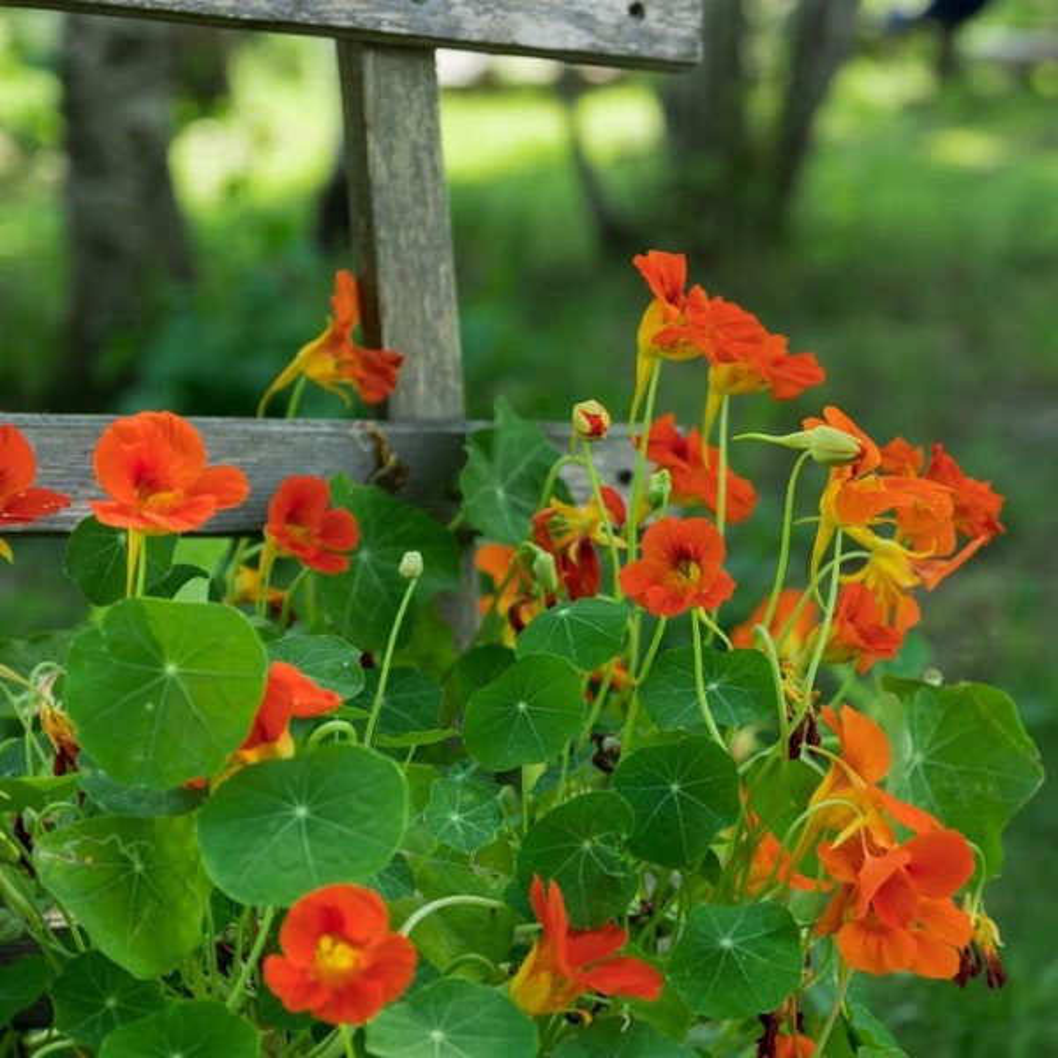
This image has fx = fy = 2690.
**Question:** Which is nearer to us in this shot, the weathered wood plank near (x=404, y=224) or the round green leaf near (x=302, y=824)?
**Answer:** The round green leaf

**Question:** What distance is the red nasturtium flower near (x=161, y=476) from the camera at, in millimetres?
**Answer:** 901 mm

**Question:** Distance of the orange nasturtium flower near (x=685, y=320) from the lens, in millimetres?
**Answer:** 1022 mm

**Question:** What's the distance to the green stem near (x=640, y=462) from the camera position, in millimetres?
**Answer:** 1047 mm

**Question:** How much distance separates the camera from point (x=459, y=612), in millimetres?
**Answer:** 1249 mm

